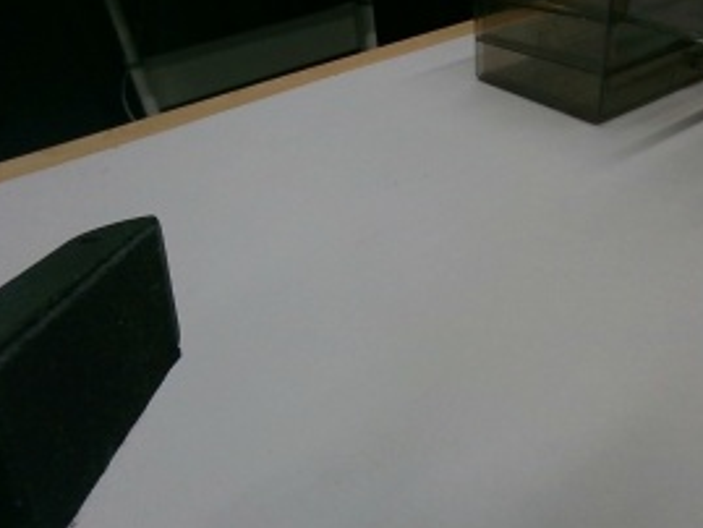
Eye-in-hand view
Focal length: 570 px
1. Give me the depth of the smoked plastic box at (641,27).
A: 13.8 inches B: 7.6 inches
A
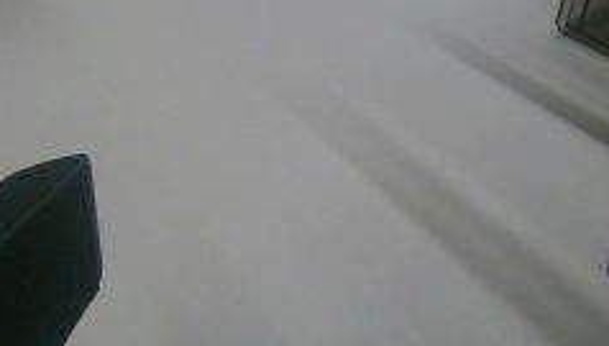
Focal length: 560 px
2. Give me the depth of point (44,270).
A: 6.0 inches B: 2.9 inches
B
